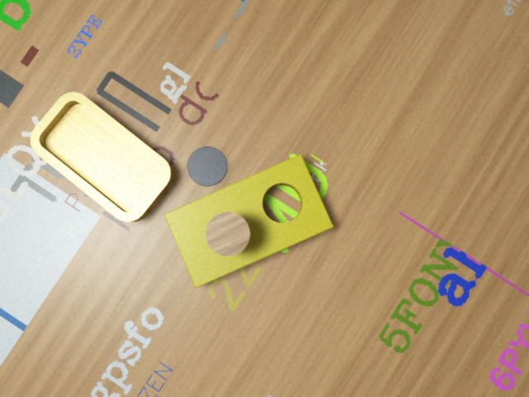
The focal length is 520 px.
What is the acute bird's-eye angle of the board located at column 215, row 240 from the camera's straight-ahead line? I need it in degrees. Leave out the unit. 66
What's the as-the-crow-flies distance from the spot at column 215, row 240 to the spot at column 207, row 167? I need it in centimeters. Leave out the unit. 5.5
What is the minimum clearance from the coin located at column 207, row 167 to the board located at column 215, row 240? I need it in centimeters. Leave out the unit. 0.5
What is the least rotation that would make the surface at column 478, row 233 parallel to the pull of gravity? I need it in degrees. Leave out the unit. 90
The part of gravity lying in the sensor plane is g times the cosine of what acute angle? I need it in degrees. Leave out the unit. 86
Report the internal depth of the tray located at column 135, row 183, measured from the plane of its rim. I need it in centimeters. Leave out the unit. 0.8
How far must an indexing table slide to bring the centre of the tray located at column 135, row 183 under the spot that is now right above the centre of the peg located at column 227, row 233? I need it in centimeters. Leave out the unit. 8.0
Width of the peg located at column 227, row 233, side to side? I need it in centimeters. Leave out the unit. 2.1
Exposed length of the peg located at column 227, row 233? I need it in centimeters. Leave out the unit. 2.5
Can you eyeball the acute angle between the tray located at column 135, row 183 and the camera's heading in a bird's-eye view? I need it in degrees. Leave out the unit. 52
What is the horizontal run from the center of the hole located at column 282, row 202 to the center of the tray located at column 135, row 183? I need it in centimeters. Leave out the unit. 9.8
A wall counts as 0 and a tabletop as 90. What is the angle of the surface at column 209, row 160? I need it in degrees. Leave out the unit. 90
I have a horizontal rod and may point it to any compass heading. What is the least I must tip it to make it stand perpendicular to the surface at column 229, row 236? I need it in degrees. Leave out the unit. 90
